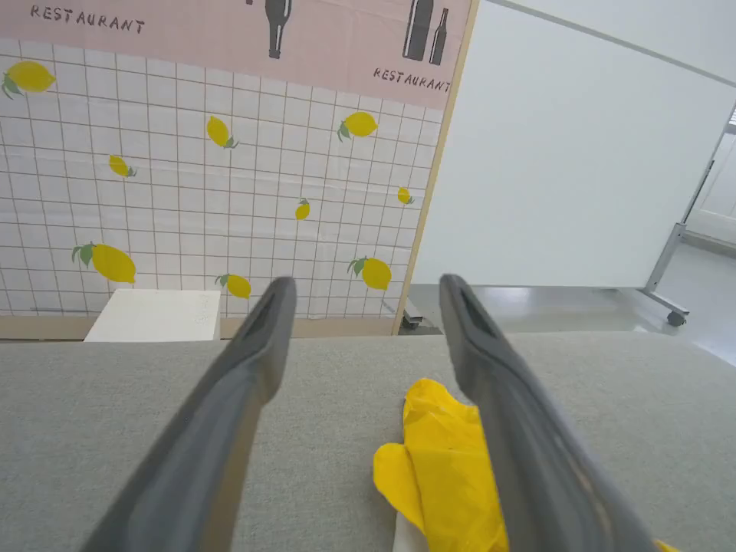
> The garment located at (446, 468) or the surface at (50, 70), farther from camera?
surface at (50, 70)
> Estimate the camera's range to the surface at (284, 139). [cm]
75.7
> Give the depth of the surface at (49, 511) relative to the camera. [cm]
20.8
